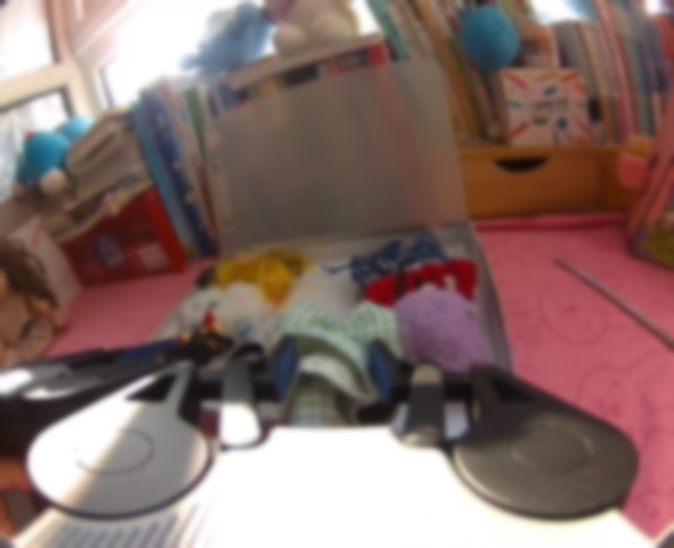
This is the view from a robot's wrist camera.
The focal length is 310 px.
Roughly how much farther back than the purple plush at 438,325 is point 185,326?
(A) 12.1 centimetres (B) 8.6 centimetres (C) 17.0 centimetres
A

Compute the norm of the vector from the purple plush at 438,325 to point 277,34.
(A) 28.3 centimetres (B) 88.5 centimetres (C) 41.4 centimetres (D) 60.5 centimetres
C

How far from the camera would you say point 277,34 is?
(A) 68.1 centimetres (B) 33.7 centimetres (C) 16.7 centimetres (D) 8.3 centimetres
B

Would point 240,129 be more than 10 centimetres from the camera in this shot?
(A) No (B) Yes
B

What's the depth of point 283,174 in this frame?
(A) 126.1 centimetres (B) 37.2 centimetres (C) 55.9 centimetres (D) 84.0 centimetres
B

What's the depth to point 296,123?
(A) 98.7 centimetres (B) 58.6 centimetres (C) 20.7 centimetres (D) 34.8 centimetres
D

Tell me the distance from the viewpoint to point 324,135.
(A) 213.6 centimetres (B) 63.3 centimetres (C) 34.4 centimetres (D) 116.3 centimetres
C

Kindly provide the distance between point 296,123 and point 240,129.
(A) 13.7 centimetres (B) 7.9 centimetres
B

